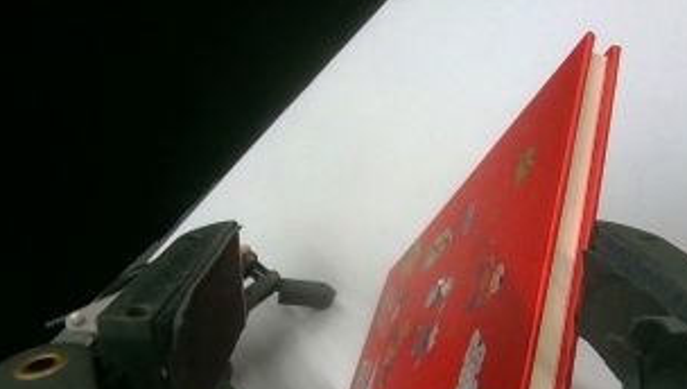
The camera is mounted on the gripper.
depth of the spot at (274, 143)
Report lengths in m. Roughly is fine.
0.52
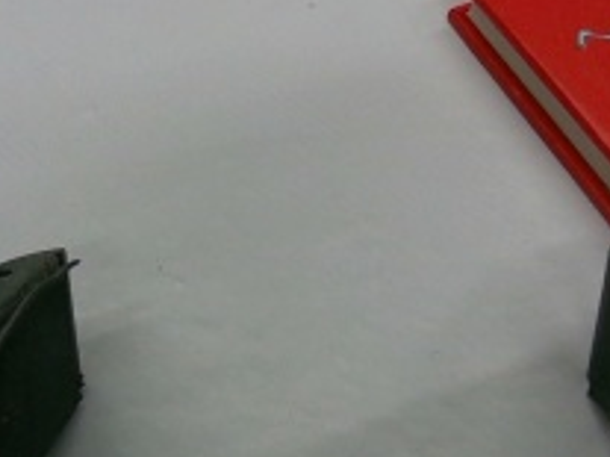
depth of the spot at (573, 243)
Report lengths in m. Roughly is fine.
0.11
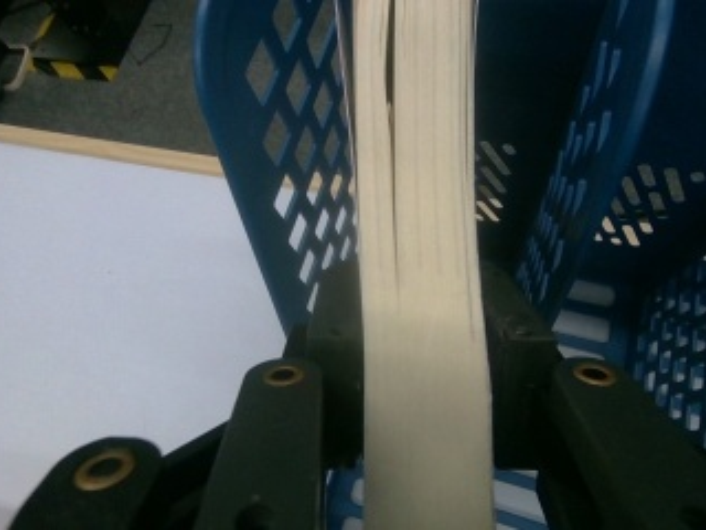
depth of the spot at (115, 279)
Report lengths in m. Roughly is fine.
0.40
